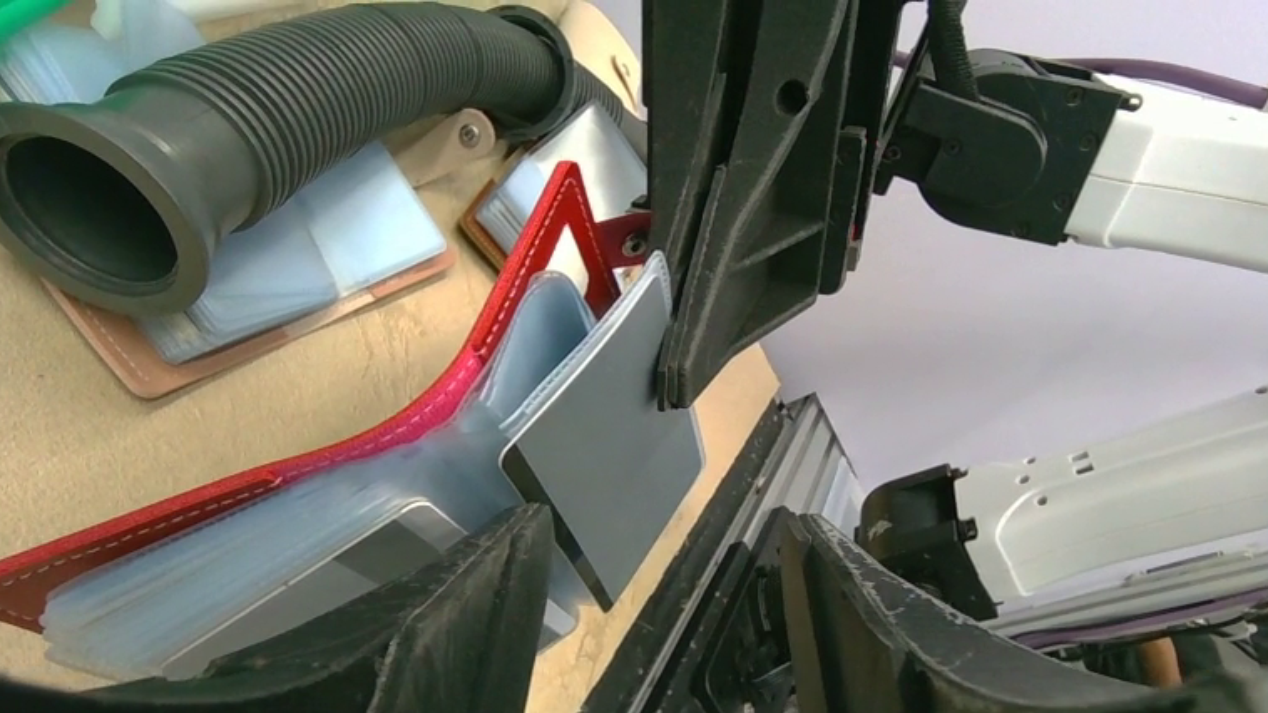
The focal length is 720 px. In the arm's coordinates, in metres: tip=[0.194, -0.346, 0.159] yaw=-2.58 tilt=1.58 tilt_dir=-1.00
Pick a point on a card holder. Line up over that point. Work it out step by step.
Card holder: at (82, 544)
Going straight down, the gripper lands at: (266, 687)
Offset right in the picture ≈ -0.074 m
Offset up in the picture ≈ -0.017 m, ignoring height (the point only appears above the landing spot because of the viewpoint)
Picture right, in the arm's axes = (cos(yaw), sin(yaw)) = (cos(-2.58), sin(-2.58)) = (-0.846, -0.533)
Picture up, in the arm's axes = (-sin(yaw), cos(yaw)) = (0.533, -0.846)
Move = offset right × picture right + offset up × picture up = -0.074 × (-0.846, -0.533) + (-0.017) × (0.533, -0.846) = (0.054, 0.054) m
New position = tip + move = (0.194, -0.346) + (0.054, 0.054) = (0.248, -0.292) m
Length of the move = √(0.054² + 0.054²) = 0.076 m
Lined up before the move (within 0.02 m)? 0.076 ≥ 0.02, so no
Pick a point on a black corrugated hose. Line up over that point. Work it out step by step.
Black corrugated hose: at (196, 176)
Going straight down, the gripper lands at: (266, 687)
Offset right in the picture ≈ -0.097 m
Offset up in the picture ≈ 0.083 m
Picture right, in the arm's axes = (cos(yaw), sin(yaw)) = (cos(-2.58), sin(-2.58)) = (-0.846, -0.533)
Picture up, in the arm's axes = (-sin(yaw), cos(yaw)) = (0.533, -0.846)
Move = offset right × picture right + offset up × picture up = -0.097 × (-0.846, -0.533) + 0.083 × (0.533, -0.846) = (0.126, -0.019) m
New position = tip + move = (0.194, -0.346) + (0.126, -0.019) = (0.320, -0.365) m
Length of the move = √(0.126² + (-0.019)²) = 0.127 m
Lined up before the move (within 0.02 m)? 0.127 ≥ 0.02, so no
